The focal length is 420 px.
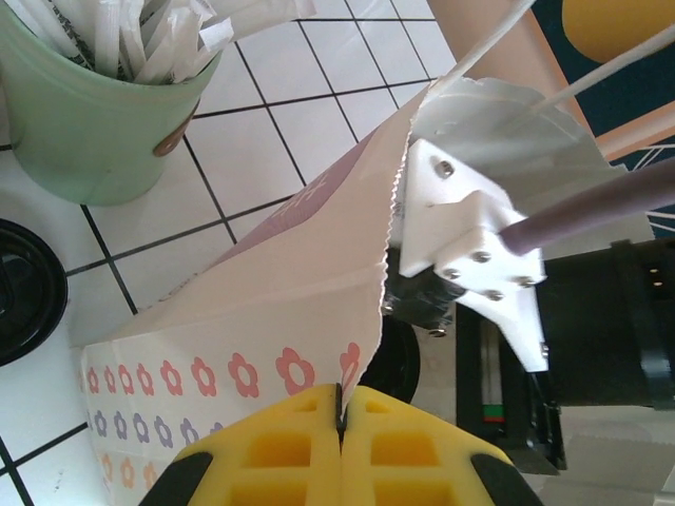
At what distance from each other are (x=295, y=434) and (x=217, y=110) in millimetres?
384

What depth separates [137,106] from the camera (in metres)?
0.21

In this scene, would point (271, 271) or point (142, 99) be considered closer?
point (271, 271)

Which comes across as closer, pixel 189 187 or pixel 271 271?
pixel 271 271

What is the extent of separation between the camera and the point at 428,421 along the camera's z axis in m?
0.07

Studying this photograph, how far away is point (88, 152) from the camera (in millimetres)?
247

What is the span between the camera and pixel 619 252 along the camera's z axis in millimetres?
145

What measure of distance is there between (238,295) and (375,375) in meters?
0.16

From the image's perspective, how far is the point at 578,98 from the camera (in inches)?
24.73

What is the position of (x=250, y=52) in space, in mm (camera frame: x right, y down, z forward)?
(-91, -216, 441)

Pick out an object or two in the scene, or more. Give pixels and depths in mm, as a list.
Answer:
- black lid (26, 290): 260 mm

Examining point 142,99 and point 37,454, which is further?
point 37,454

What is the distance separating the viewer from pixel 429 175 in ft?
0.41

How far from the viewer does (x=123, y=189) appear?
11.89 inches

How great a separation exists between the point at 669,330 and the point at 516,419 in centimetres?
5.4

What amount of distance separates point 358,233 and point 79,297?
27.1cm

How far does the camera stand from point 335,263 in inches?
3.94

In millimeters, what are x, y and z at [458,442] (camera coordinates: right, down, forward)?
(20, 30, 67)
